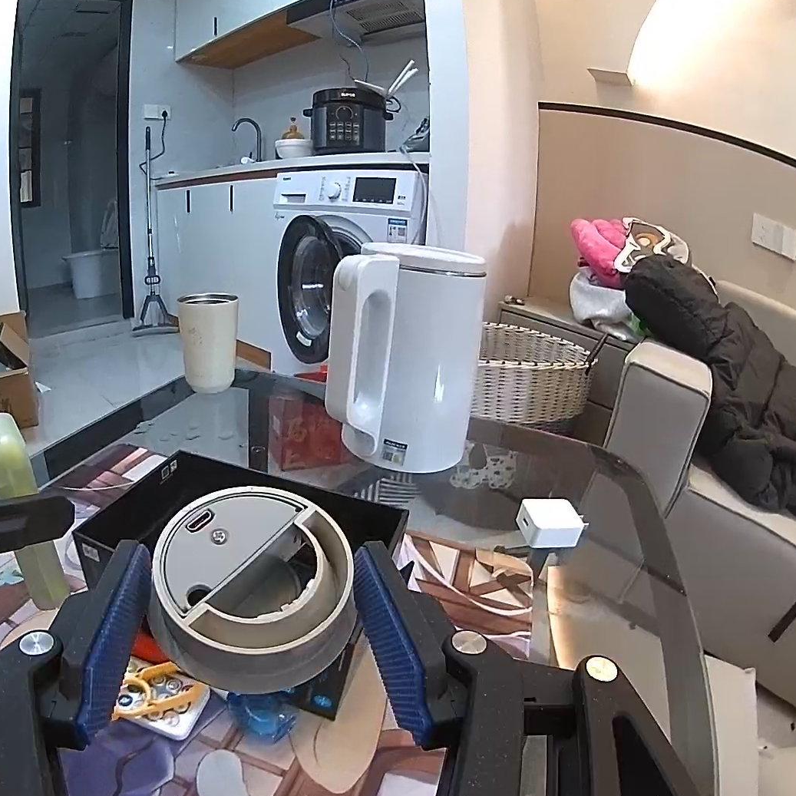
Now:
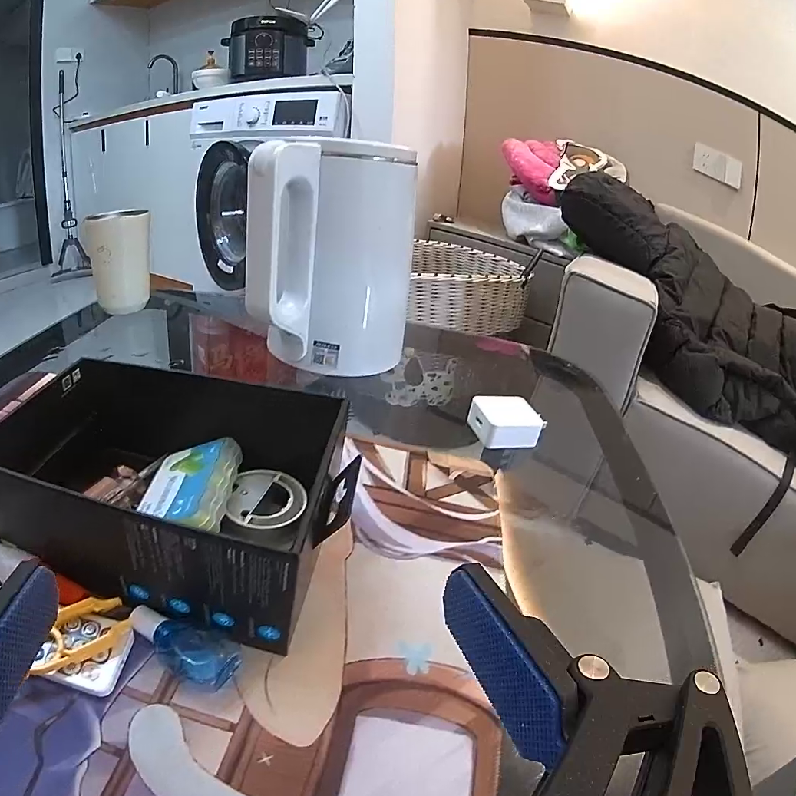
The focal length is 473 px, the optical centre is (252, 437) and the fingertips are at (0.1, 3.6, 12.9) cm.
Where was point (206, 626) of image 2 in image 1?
[272, 691]
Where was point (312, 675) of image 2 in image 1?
[353, 737]
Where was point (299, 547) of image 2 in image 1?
[356, 635]
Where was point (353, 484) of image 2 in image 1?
[406, 580]
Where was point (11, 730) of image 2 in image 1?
[97, 760]
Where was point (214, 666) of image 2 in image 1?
[275, 723]
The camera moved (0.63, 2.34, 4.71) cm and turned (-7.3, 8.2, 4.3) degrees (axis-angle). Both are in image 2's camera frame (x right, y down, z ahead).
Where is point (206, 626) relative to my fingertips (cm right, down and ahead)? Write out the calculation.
In image 1: (272, 691)
Lens distortion: too large to triangulate
Estimated depth ≈ 20.3 cm
Right of the camera ≈ -2.1 cm
Down from the camera ≈ 8.6 cm
From the fingertips = (right, down, depth) − fingertips = (-2.1, 8.6, 20.3) − (0.1, 3.6, 12.9) = (-2.2, 5.0, 7.4) cm
If I closed now, would that point be between the fingertips? no
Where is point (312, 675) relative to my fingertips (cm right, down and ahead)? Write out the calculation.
In image 1: (353, 737)
Lens distortion: too large to triangulate
Estimated depth ≈ 19.4 cm
Right of the camera ≈ 2.7 cm
Down from the camera ≈ 10.8 cm
From the fingertips = (right, down, depth) − fingertips = (2.7, 10.8, 19.4) − (0.1, 3.6, 12.9) = (2.6, 7.2, 6.5) cm
If I closed now, would that point be between the fingertips? no
